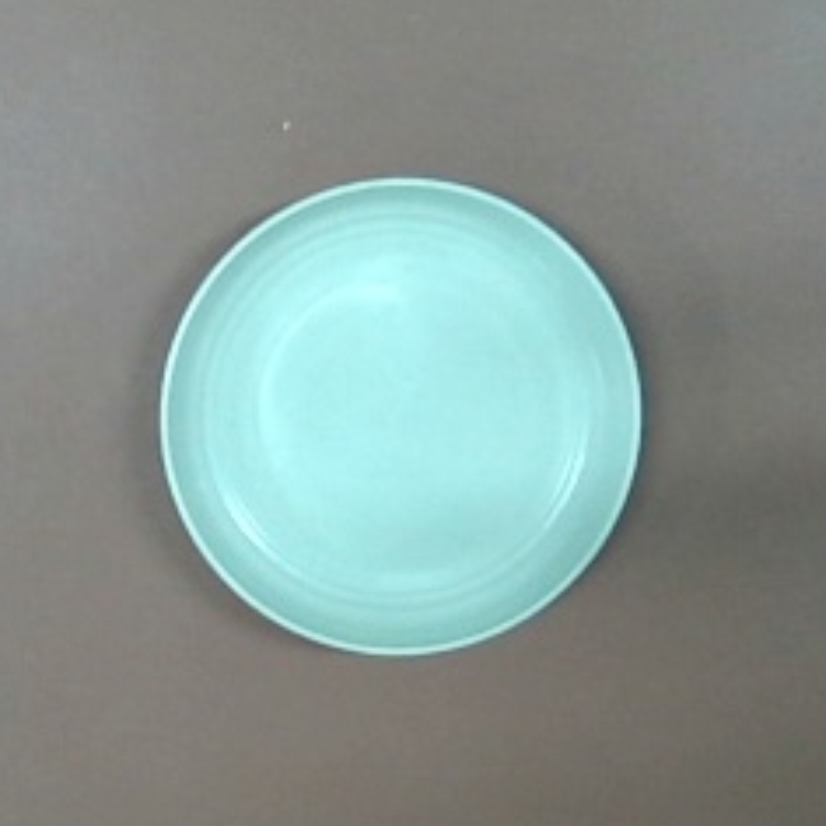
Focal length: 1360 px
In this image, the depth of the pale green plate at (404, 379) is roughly 532 millimetres.
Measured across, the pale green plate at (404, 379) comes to 181 millimetres.
